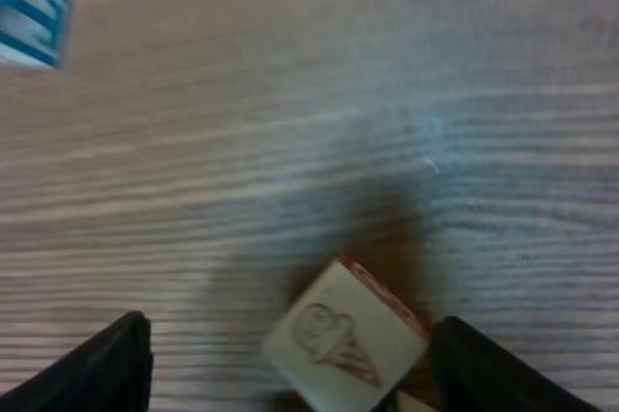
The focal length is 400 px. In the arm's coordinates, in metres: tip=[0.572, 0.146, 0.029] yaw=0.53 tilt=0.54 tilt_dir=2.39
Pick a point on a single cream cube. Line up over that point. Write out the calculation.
Single cream cube: pixel (341, 338)
Where the gripper would land: (301, 335)
Offset right in the picture ≈ 0.009 m
Offset up in the picture ≈ 0.000 m
Picture right, in the arm's axes = (cos(yaw), sin(yaw)) = (cos(0.53), sin(0.53)) = (0.863, 0.506)
Picture up, in the arm's axes = (-sin(yaw), cos(yaw)) = (-0.506, 0.863)
Move = offset right × picture right + offset up × picture up = 0.009 × (0.863, 0.506) + 0.000 × (-0.506, 0.863) = (0.008, 0.005) m
Goal = tip + move = (0.572, 0.146) + (0.008, 0.005) = (0.580, 0.151) m
Distance to move = √(0.008² + 0.005²) = 0.009 m
Already lined up (within 0.02 m)? 0.009 < 0.02, so yes
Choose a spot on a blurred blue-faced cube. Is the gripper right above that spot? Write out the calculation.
Blurred blue-faced cube: pixel (9, 17)
Where the gripper would land: (301, 335)
Offset right in the picture ≈ -0.106 m
Offset up in the picture ≈ 0.097 m
Picture right, in the arm's axes = (cos(yaw), sin(yaw)) = (cos(0.53), sin(0.53)) = (0.863, 0.506)
Picture up, in the arm's axes = (-sin(yaw), cos(yaw)) = (-0.506, 0.863)
Move = offset right × picture right + offset up × picture up = -0.106 × (0.863, 0.506) + 0.097 × (-0.506, 0.863) = (-0.141, 0.030) m
Goal = tip + move = (0.572, 0.146) + (-0.141, 0.030) = (0.431, 0.176) m
Distance to move = √((-0.141)² + 0.030²) = 0.144 m
Lined up (within 0.02 m)? 0.144 ≥ 0.02, so no
